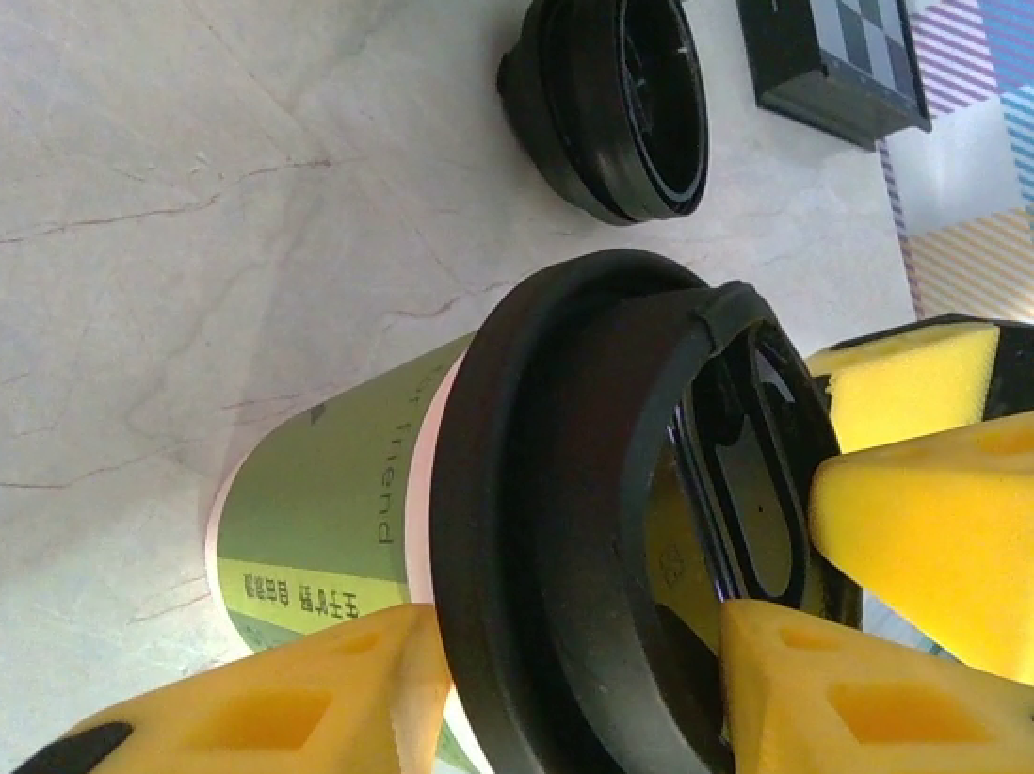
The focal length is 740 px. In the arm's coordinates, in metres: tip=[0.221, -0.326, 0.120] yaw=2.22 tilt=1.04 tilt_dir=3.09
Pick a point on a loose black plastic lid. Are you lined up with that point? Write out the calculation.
Loose black plastic lid: pixel (607, 91)
Going straight down, the gripper lands at: (573, 643)
Gap right in the image ≈ 0.081 m
Gap up in the image ≈ 0.151 m
Image right, in the arm's axes = (cos(yaw), sin(yaw)) = (cos(2.22), sin(2.22)) = (-0.605, 0.797)
Image up, in the arm's axes = (-sin(yaw), cos(yaw)) = (-0.797, -0.605)
Move = gap right × image right + gap up × image up = 0.081 × (-0.605, 0.797) + 0.151 × (-0.797, -0.605) = (-0.169, -0.027) m
Target = tip + move = (0.221, -0.326) + (-0.169, -0.027) = (0.052, -0.353) m
Distance to move = √((-0.169)² + (-0.027)²) = 0.171 m
Lined up (within 0.02 m)? 0.171 ≥ 0.02, so no
